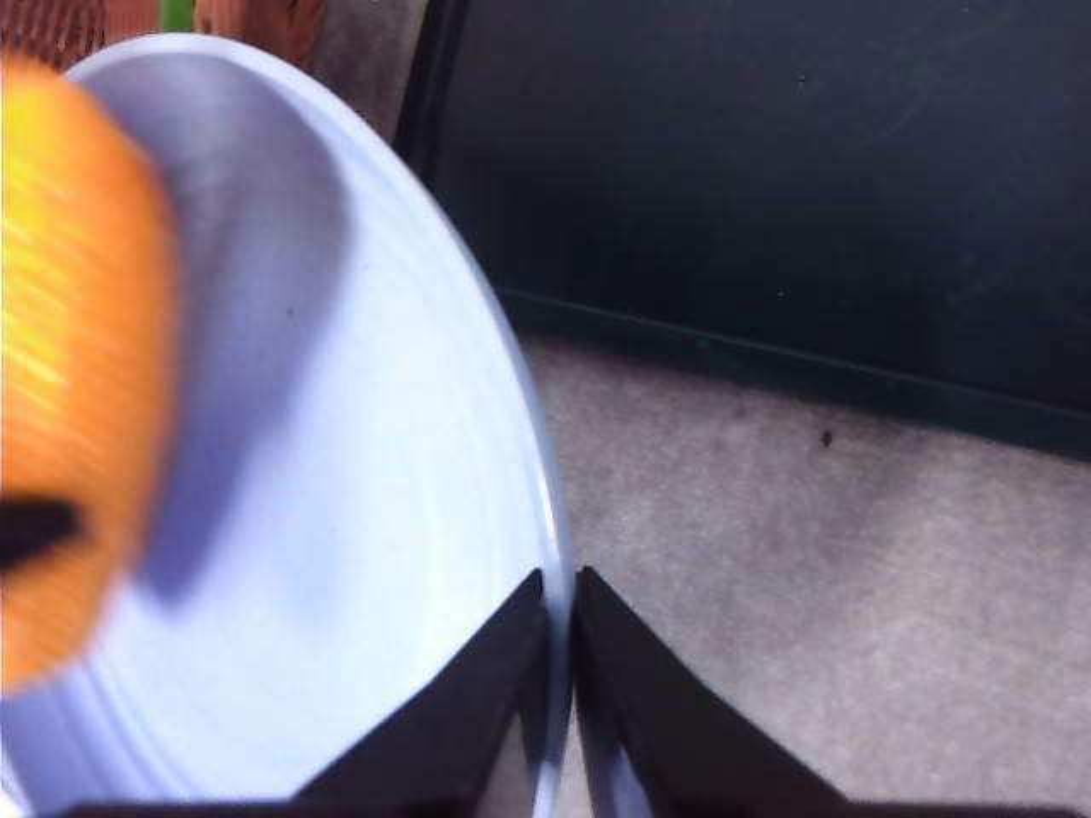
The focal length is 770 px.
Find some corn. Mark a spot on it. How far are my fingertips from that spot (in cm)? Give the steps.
Where the fingertips would meet: at (565, 591), depth ≈ 12.3 cm
Corn: at (77, 360), depth ≈ 14.0 cm
Forward = object depth − fingertip depth = 14.0 − 12.3 = 1.7 cm
Right of the fingertips ≈ -8.8 cm
Down from the fingertips ≈ -3.8 cm
Straight-line distance = √(forward² + right² + down²) = √(1.7² + (-8.8)² + (-3.8)²) = 9.7 cm
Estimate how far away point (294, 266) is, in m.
0.167
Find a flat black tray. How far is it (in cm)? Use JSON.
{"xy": [766, 190], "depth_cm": 21.5}
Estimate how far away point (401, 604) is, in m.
0.159
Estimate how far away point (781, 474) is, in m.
0.206
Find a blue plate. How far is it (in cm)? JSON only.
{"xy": [341, 512], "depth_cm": 16.8}
